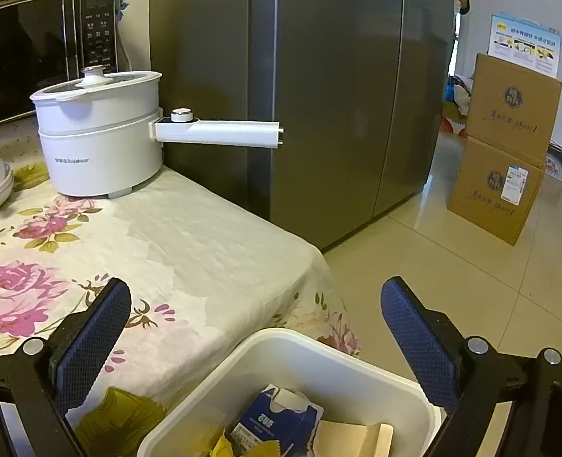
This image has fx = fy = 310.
Prompt: Can you tell if the grey fridge @ (x=333, y=44) is closer to the camera than the blue milk carton @ (x=283, y=425)? True or false?
Response: False.

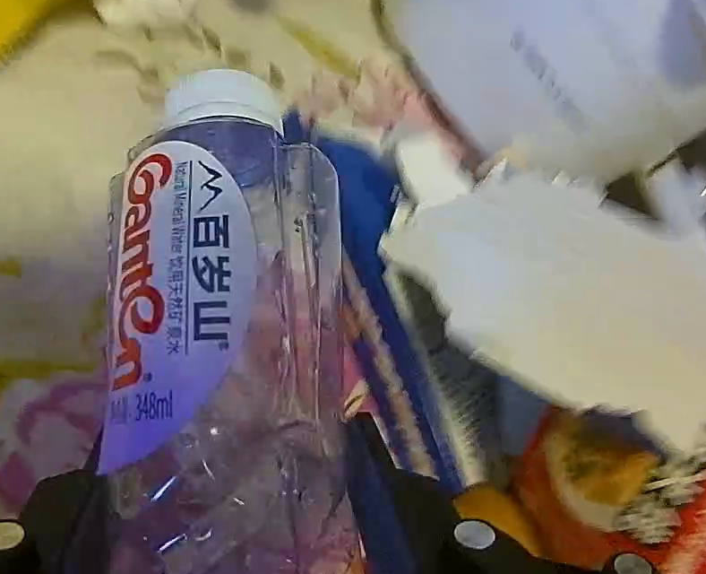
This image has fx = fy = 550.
Prompt: Can you tell if pixel (x=310, y=113) is closer to the camera than pixel (x=191, y=275)? True or false?
Response: False.

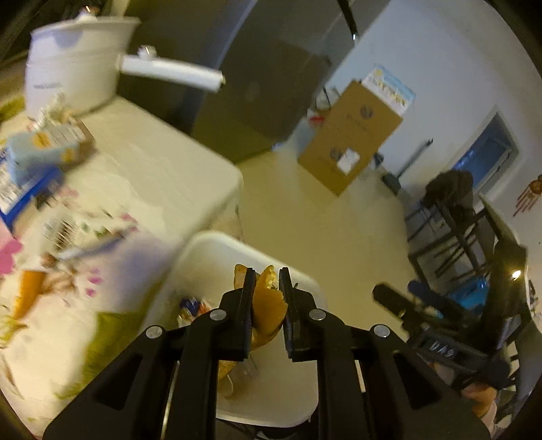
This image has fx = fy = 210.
Prompt: Can you tell if the orange-brown crumpled wrapper @ (x=267, y=305) is closer to the camera than the white bin @ (x=203, y=247)? True or false?
Response: True.

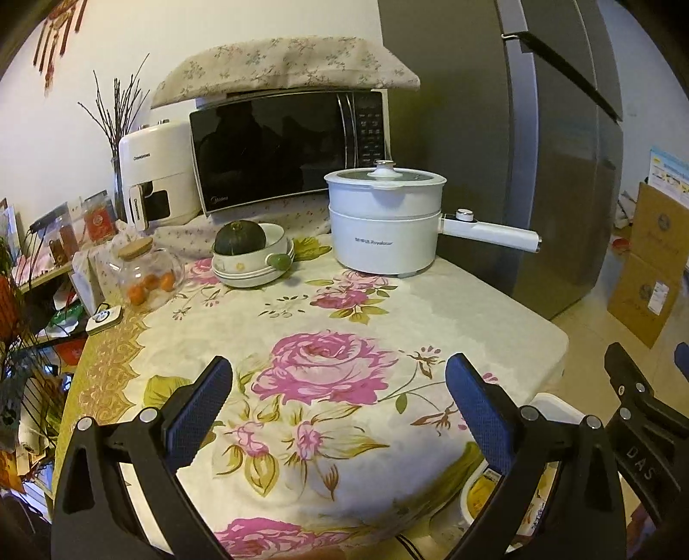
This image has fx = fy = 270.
Prompt: Can you tell if the microwave @ (x=283, y=145) is closer to the camera than the white electric pot @ (x=386, y=223)? True or false?
Response: False.

